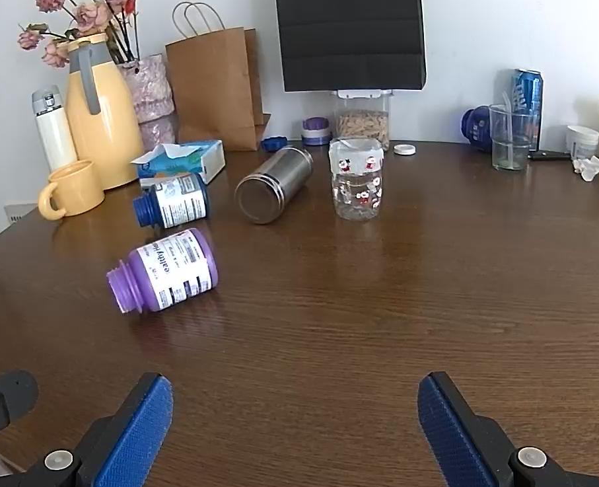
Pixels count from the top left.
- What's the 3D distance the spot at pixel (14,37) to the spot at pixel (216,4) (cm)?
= 73.2
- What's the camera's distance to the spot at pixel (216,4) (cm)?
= 75.7
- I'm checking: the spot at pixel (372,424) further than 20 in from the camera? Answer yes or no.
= No.
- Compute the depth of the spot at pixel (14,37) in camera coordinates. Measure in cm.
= 91.2
